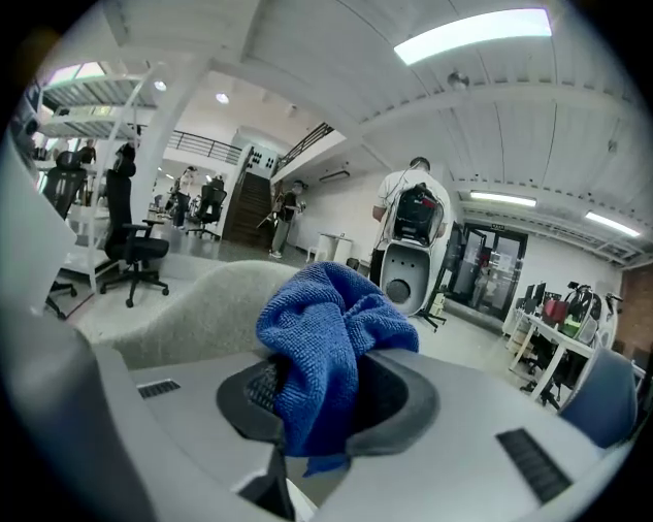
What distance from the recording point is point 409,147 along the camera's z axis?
2299 mm

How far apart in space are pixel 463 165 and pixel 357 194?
258.5 centimetres

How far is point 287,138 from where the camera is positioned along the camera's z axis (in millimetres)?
6875

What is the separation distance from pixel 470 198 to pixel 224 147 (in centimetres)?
1013.3

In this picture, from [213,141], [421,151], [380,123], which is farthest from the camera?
[213,141]

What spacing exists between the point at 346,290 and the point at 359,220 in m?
3.954

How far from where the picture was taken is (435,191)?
0.958 metres

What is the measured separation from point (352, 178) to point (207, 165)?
684.2 centimetres

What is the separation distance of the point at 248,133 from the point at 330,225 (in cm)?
756.7

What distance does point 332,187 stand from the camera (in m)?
4.934

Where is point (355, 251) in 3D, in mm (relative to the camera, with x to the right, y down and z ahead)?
(704, -239, 3771)

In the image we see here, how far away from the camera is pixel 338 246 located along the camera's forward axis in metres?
3.478

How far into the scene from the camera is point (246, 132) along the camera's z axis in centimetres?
654.8

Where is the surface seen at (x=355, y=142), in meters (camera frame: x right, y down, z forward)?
(0.520, -2.171, 2.458)

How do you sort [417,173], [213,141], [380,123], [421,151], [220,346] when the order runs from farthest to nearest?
[213,141]
[421,151]
[380,123]
[417,173]
[220,346]

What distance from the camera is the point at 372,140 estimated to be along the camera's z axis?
244.9cm

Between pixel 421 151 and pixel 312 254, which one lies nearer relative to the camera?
pixel 421 151

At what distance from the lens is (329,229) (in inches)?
186.22

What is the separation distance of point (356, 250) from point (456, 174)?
9.248ft

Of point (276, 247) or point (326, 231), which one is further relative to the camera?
point (326, 231)

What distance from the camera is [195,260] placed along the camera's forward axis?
1628mm

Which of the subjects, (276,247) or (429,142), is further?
(276,247)

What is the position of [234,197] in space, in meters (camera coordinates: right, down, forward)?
(-2.236, -1.548, 3.370)
